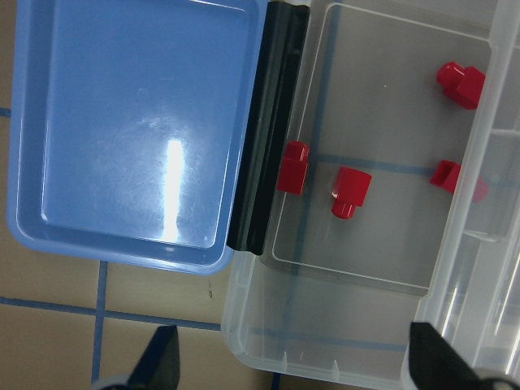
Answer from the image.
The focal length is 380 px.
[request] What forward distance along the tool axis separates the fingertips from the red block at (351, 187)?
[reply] The red block at (351, 187) is 26.6 cm ahead.
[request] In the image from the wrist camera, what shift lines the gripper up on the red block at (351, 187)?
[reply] 8.7 cm right and 4.0 cm up in the tool frame.
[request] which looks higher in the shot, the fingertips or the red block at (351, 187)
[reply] In the shot, the red block at (351, 187) appears higher than the fingertips.
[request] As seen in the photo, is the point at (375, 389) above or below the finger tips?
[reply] The point at (375, 389) appears below the finger tips in the photo.
